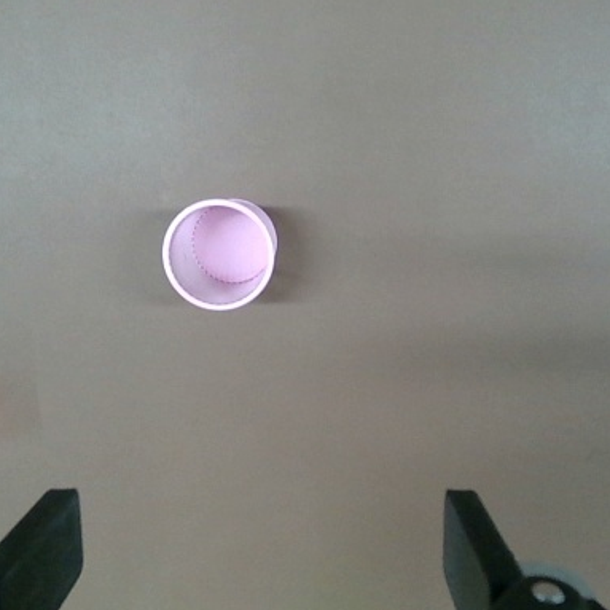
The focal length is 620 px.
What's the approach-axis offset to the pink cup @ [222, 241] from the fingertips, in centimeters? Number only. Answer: 42.6
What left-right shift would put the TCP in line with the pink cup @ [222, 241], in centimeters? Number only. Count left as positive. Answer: +6.6
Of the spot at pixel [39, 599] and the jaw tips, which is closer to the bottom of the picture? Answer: the spot at pixel [39, 599]
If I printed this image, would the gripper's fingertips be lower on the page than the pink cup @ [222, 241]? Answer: yes
